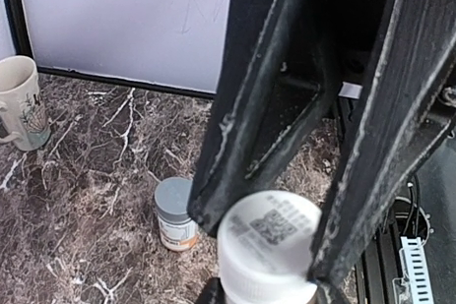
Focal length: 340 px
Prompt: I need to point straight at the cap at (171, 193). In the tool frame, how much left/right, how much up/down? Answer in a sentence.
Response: The alignment correction needed for the cap at (171, 193) in the gripper frame is 11cm to the left and 15cm down.

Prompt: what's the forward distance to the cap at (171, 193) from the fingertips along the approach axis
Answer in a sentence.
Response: The forward offset of the cap at (171, 193) from the gripper's fingertips along the approach axis is 24cm.

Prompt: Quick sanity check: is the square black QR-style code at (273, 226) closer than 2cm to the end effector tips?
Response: no

